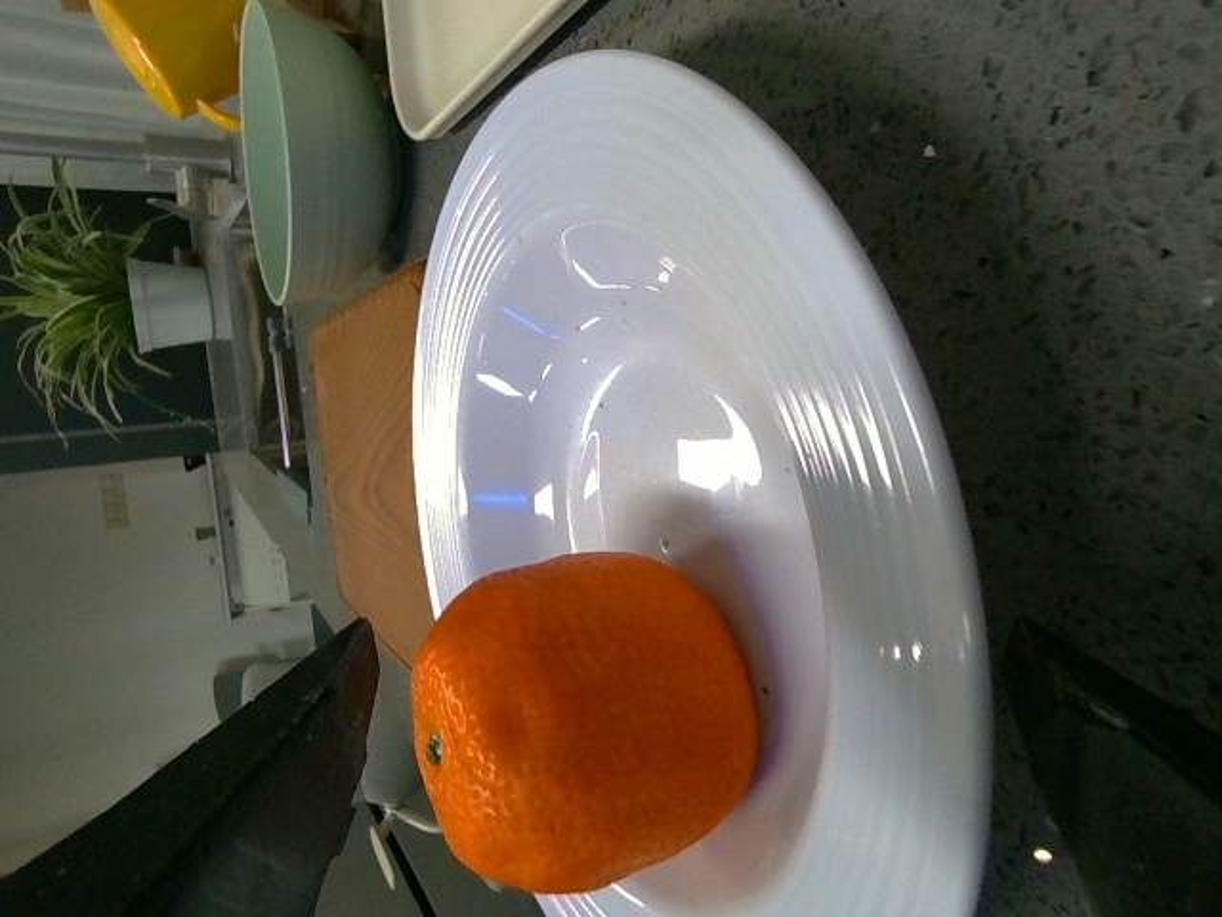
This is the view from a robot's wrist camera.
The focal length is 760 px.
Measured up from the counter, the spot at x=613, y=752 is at 4.8 centimeters.
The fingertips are 5.7 centimeters off the counter.
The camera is 11.2 centimeters above the counter.
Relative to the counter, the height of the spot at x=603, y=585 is 3.6 centimeters.
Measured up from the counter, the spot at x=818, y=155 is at 0.0 centimeters.
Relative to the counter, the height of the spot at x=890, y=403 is 3.3 centimeters.
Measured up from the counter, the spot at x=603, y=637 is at 4.2 centimeters.
